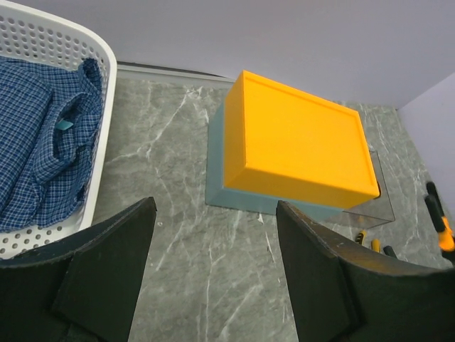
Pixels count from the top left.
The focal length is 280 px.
<question>Advance the TCP 80 centimetres along its approach direction: would it remain short of the basket @ x=35, y=35? (yes/no)</question>
<answer>No</answer>
<question>gap between jaw tips and the blue checked cloth @ x=46, y=159, in centimeters? Roughly is fine. Digits only.</question>
<answer>27</answer>
<question>How far should you strafe to line up with the basket @ x=35, y=35, in centimeters? Roughly is fine. Digits only. Use signs: + is right.</question>
<answer>-28</answer>
